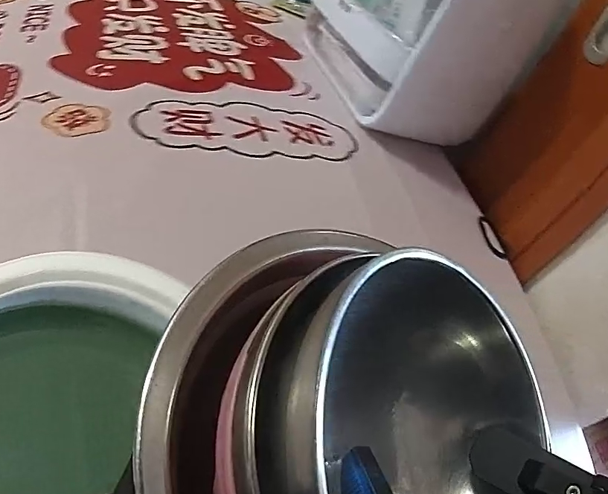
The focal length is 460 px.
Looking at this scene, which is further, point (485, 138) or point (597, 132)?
point (485, 138)

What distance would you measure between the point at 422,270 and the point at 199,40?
0.484m

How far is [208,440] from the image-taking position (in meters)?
0.093

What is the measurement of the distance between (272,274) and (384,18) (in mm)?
403

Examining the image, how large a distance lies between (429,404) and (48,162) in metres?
0.310

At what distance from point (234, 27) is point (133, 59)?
18.6 cm

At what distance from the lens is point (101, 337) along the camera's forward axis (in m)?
0.216

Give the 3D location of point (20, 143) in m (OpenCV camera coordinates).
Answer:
(-0.219, -0.095, 0.311)

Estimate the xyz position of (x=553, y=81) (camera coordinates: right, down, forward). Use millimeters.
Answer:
(270, -191, 423)

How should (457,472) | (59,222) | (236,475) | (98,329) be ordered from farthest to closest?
1. (59,222)
2. (98,329)
3. (457,472)
4. (236,475)

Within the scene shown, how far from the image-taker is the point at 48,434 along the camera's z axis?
183 millimetres

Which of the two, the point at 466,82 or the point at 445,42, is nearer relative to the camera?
the point at 445,42

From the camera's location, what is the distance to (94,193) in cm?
30.4

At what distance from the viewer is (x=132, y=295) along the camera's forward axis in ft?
0.803

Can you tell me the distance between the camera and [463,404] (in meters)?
0.146

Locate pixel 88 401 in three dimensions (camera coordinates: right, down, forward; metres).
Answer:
(-0.107, 0.074, 0.200)

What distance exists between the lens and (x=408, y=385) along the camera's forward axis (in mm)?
145

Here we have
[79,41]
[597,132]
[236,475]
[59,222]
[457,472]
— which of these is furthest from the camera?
[79,41]

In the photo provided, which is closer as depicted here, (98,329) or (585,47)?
(98,329)

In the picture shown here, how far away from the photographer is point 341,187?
41.0 centimetres

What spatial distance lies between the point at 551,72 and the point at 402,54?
17.5cm

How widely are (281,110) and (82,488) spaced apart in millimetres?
389

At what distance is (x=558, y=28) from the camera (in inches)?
15.89
